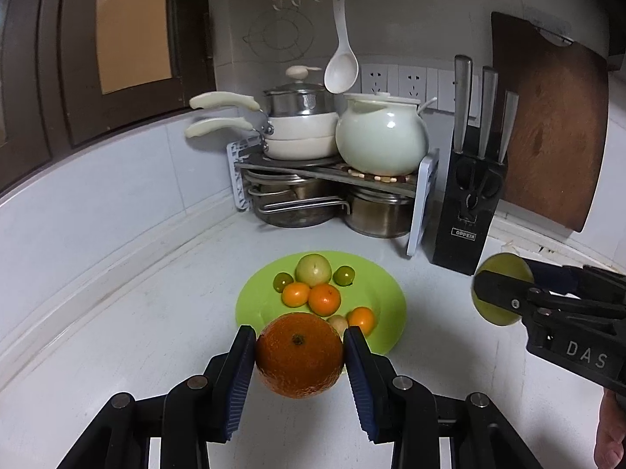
will need to grip the orange seen at (298,350), how wide is it
Use centimetres. Round it.
=> ~4cm.
Distance of the orange seen at (298,350) from the lens, in centimetres? Round it.
=> ~10cm.
Work out how far the black knife block seen at (474,188) is from the camera's viewpoint. Use centimetres. Round it.
=> ~30cm.
Distance of the lime-green plate seen at (373,288) from the lens, in centimetres? Round it.
=> ~37cm.
